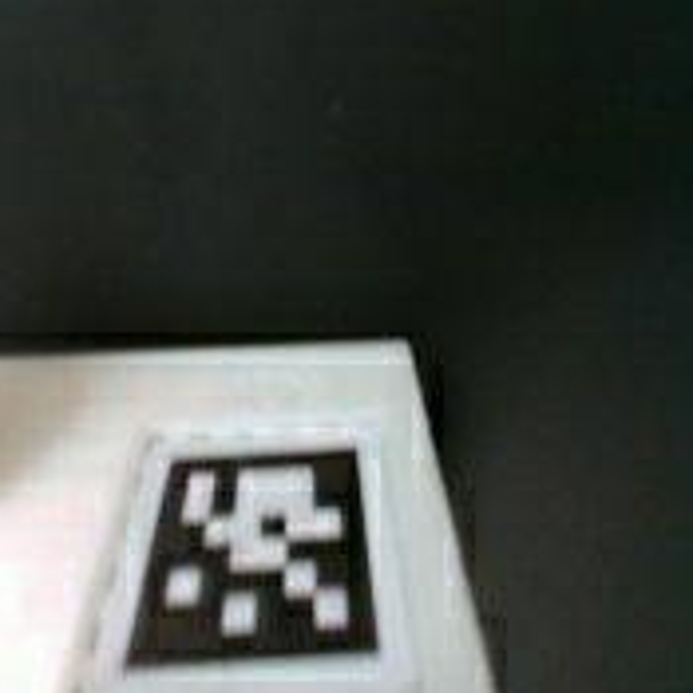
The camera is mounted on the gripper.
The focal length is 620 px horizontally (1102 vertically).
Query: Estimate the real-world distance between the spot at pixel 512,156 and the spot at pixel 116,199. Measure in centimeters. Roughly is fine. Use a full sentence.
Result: Going straight from the spot at pixel 512,156 to the spot at pixel 116,199 covers 5 centimeters.
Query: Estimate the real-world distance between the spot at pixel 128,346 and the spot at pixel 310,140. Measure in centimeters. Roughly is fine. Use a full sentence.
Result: Going straight from the spot at pixel 128,346 to the spot at pixel 310,140 covers 3 centimeters.
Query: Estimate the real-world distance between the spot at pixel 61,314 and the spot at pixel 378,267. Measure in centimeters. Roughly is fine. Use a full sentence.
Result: Going straight from the spot at pixel 61,314 to the spot at pixel 378,267 covers 4 centimeters.
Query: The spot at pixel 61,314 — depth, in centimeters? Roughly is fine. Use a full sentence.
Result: The camera is separated from the spot at pixel 61,314 by 8 centimeters.
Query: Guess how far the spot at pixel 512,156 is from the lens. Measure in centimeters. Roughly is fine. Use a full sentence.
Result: The z-distance from the camera to the spot at pixel 512,156 is 8 centimeters.
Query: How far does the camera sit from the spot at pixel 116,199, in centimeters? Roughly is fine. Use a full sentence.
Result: The spot at pixel 116,199 has a depth from the camera of 8 centimeters.
